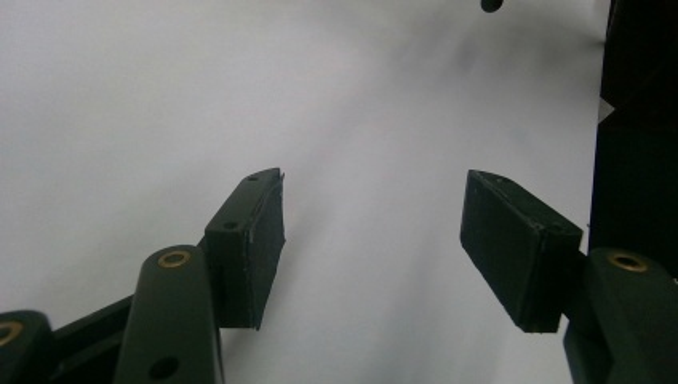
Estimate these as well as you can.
Q1. How far back is pixel x=568, y=44 relative to pixel x=152, y=84, as seen by the camera? Roughly is fine.
A1. around 14 cm

Q2. Pixel x=342, y=332 — depth? Roughly is fine.
A2. around 14 cm

Q3. Pick the farther one: pixel x=466, y=368 or pixel x=39, y=192.
A3. pixel x=466, y=368

Q4. Next, the distance between pixel x=152, y=84 and pixel x=39, y=192. Roughly is fine.
A4. around 6 cm

